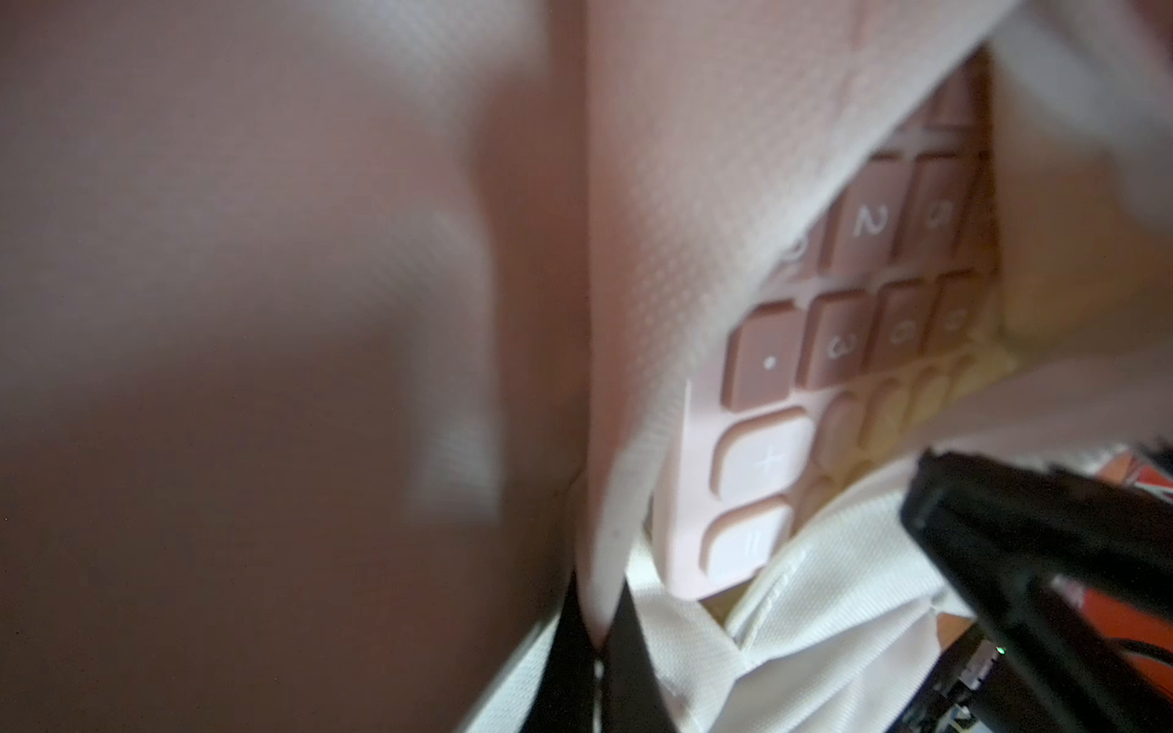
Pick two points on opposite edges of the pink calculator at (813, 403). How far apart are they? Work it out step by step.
Physical span ≈ 10.2 cm
Endpoints: (661, 575), (992, 203)
Span in the image = √((992 − 661)² + (575 − 203)²) = 498 px
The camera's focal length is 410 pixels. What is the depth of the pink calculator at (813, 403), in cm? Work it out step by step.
Distance from the camera = focal length × physical span / span in the image = 410 × 10.2 / 498 = 8.4 cm
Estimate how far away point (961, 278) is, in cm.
9.1
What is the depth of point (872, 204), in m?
0.07
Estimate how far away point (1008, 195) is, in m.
0.08
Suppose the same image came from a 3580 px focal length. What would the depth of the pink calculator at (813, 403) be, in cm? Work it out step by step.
Distance from the camera = focal length × physical span / span in the image = 3580 × 10.2 / 498 = 73.3 cm
